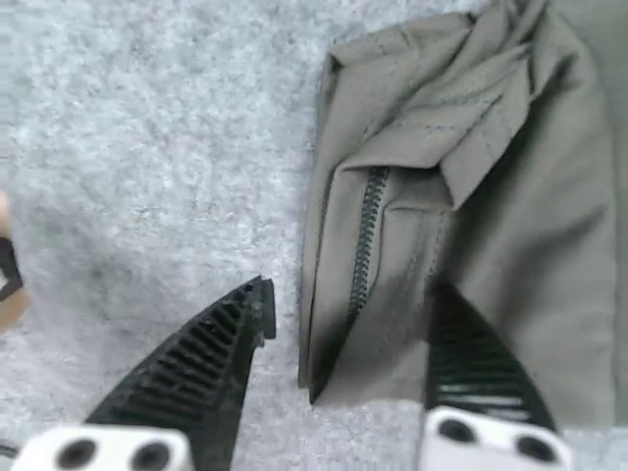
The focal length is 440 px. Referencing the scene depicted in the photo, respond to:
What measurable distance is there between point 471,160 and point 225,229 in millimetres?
75

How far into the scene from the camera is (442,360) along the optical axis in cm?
9.4

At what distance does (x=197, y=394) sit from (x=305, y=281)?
0.06 meters

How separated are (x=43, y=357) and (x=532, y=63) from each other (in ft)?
0.59

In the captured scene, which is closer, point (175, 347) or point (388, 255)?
point (175, 347)

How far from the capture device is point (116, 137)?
126 millimetres

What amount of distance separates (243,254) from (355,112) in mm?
59

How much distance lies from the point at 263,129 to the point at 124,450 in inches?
3.32

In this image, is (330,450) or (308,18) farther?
(330,450)

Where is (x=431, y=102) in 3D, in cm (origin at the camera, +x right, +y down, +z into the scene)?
(2.9, -3.0, 10.5)

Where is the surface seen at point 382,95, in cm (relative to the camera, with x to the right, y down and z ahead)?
(1.8, -3.3, 10.9)

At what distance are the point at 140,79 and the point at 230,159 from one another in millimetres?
31

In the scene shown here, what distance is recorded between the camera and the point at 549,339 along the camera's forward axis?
0.13 meters

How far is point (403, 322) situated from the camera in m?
0.14

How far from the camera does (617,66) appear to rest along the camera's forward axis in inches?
4.36

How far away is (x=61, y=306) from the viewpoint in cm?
15.2

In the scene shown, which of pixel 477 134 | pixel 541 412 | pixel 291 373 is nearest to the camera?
pixel 541 412

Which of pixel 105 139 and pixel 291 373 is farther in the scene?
pixel 291 373

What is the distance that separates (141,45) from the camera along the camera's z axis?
0.12 meters

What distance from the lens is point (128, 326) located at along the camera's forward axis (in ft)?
0.51

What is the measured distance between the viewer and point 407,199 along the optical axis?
11.8 centimetres

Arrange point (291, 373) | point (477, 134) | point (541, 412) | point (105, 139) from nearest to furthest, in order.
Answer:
point (541, 412), point (477, 134), point (105, 139), point (291, 373)

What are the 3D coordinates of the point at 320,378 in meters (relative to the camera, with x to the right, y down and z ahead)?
(0.004, 0.052, 0.156)
